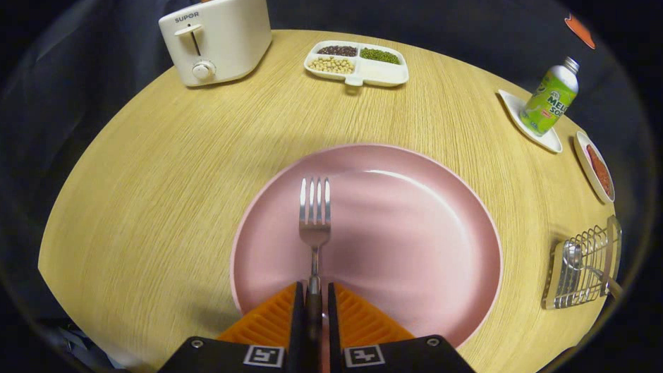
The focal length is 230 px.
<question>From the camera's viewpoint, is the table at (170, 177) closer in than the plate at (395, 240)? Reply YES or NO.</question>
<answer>NO</answer>
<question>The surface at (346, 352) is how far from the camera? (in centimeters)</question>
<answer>approx. 6.2 centimeters</answer>
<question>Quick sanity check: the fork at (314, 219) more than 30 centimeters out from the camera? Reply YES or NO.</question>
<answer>NO</answer>
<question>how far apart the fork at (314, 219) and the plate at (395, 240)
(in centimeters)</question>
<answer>approx. 7.1 centimeters</answer>
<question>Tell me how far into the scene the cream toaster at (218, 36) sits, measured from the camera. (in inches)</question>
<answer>approx. 8.6 inches</answer>
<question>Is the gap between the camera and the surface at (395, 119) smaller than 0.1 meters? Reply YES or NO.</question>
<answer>NO</answer>
